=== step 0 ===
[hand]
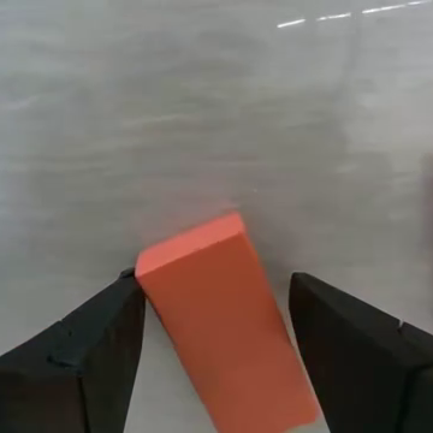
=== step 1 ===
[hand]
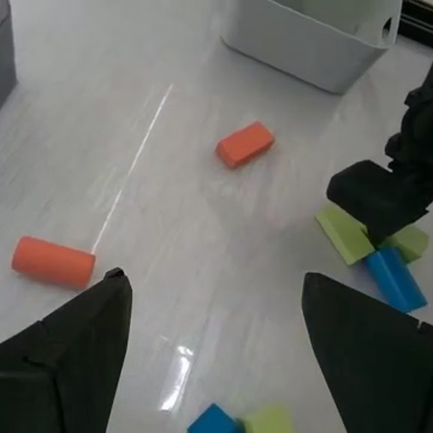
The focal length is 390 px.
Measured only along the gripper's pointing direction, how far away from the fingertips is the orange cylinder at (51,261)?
0.180 metres
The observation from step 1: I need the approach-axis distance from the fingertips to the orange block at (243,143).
0.314 metres
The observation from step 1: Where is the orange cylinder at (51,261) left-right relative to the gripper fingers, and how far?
0.115 metres to the left
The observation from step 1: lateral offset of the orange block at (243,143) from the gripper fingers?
0.051 metres to the right
